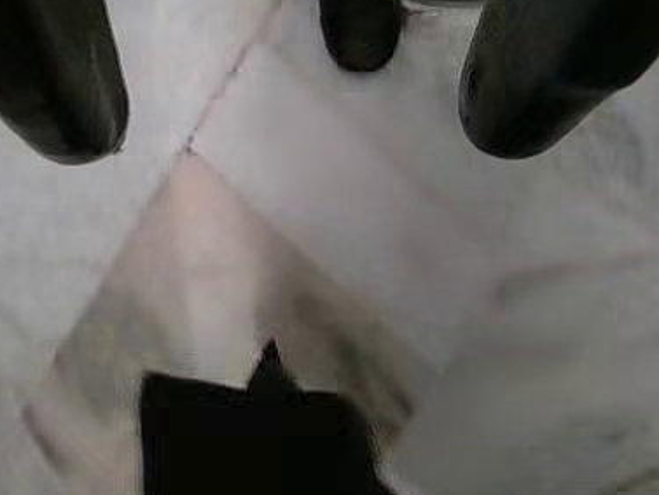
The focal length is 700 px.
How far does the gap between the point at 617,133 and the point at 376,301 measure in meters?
0.234

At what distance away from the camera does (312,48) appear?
1.779ft

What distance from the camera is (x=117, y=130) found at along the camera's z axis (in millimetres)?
95

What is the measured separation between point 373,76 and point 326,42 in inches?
1.80

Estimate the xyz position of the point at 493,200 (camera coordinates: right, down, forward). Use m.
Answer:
(0.131, -0.039, 0.564)

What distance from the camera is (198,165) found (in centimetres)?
54.9

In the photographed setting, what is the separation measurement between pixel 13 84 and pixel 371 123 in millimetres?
494

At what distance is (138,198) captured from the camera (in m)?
0.550

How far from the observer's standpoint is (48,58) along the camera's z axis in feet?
0.220

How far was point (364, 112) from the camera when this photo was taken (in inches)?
21.67

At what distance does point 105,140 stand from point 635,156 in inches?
21.75

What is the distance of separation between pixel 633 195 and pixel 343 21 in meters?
0.273

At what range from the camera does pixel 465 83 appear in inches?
4.02

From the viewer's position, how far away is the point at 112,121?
0.091 m

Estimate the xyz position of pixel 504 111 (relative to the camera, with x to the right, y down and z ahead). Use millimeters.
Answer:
(23, -18, 92)

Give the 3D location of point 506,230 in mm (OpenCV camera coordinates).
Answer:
(141, -15, 568)

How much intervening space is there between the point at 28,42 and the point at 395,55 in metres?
0.507

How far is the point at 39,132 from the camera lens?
0.263ft
